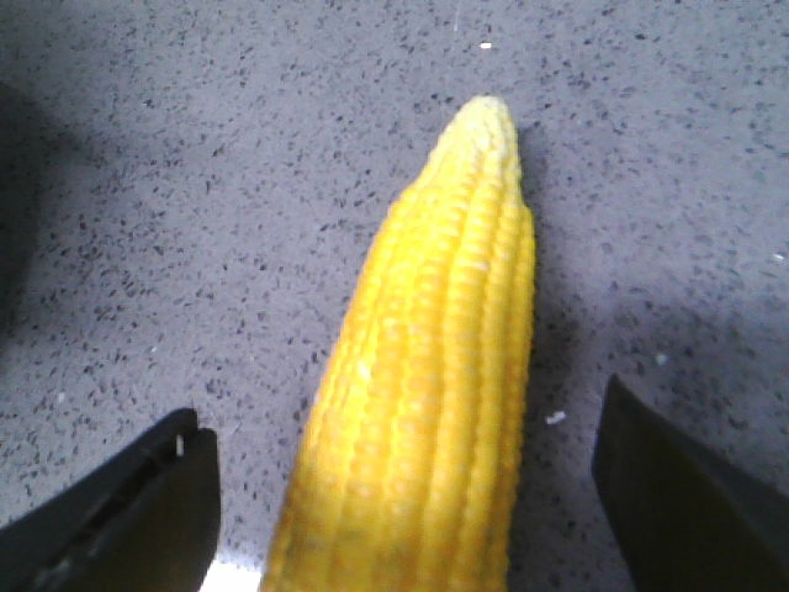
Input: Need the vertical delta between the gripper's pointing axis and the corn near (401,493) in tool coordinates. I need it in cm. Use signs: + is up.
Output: -0.8
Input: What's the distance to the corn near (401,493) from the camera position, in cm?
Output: 11.6
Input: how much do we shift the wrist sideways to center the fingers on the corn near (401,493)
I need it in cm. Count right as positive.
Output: -0.1
